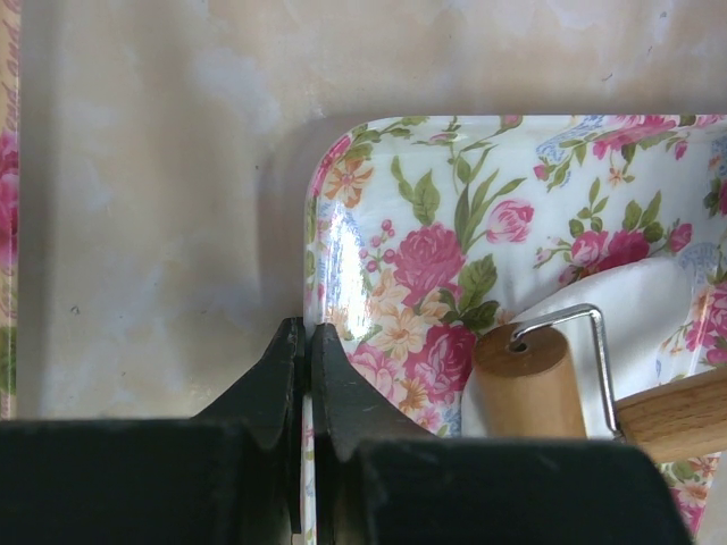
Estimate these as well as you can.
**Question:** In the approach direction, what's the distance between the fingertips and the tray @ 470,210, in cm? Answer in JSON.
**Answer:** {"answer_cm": 3.8}

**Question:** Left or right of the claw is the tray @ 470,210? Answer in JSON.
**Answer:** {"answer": "right"}

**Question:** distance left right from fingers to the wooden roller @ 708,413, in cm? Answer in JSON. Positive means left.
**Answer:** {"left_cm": -13.3}

